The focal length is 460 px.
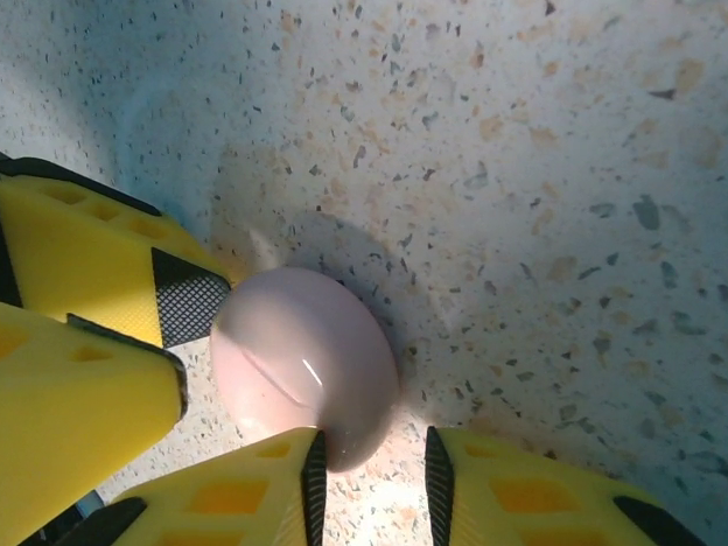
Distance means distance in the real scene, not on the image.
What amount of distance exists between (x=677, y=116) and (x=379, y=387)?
67 mm

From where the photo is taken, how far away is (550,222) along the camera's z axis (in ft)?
0.243

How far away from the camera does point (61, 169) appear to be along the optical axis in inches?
4.99

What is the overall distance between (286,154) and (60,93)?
0.460 feet

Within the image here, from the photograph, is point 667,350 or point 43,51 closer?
point 667,350

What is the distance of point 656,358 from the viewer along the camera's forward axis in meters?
0.068

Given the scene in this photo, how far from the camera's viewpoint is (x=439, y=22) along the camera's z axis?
0.260ft

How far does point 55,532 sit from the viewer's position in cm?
30.0

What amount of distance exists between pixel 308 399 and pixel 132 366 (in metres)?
0.033

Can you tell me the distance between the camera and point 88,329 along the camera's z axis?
7.9 cm

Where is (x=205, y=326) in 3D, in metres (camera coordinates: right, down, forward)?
(-0.042, 0.014, 0.121)

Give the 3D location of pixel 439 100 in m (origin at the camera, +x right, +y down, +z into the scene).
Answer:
(0.014, -0.031, 0.082)

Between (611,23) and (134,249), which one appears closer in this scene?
(611,23)

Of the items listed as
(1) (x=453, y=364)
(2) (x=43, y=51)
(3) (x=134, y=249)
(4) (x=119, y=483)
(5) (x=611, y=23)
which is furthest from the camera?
(4) (x=119, y=483)

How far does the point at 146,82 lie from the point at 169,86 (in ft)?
0.047

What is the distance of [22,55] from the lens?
0.676 feet

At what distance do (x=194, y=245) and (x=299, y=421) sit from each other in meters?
0.060

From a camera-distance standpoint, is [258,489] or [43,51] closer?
[258,489]

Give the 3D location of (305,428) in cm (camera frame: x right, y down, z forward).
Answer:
(-1.1, 3.0, 8.6)

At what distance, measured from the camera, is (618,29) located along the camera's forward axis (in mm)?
63

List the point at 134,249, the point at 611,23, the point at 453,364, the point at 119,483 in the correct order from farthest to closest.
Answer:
1. the point at 119,483
2. the point at 134,249
3. the point at 453,364
4. the point at 611,23

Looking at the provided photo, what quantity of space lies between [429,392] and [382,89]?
0.063 m

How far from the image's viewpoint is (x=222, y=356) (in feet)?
0.343
